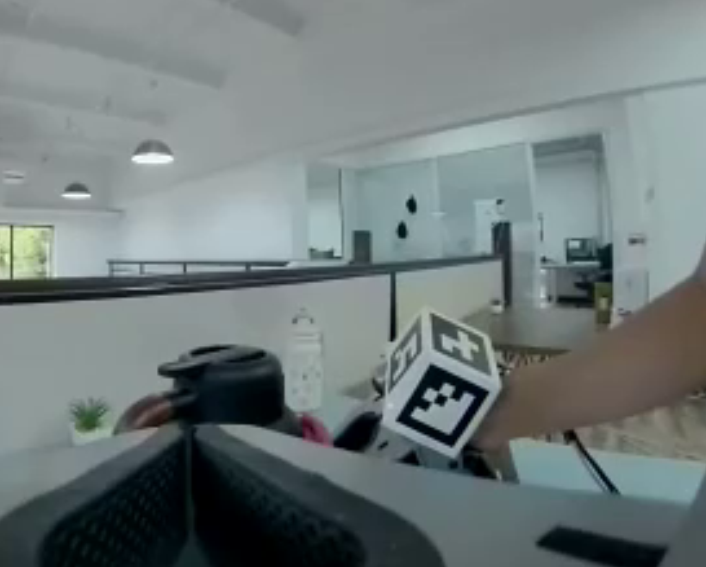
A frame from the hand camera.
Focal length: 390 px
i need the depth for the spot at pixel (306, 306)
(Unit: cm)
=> 98.3 centimeters.
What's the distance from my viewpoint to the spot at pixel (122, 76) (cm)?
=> 396.1 centimeters.
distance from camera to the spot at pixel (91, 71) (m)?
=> 3.641 meters.
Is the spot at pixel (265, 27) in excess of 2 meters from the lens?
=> Yep.
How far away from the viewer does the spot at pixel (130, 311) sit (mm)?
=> 569 millimeters.
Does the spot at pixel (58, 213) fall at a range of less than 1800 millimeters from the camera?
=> Nope.
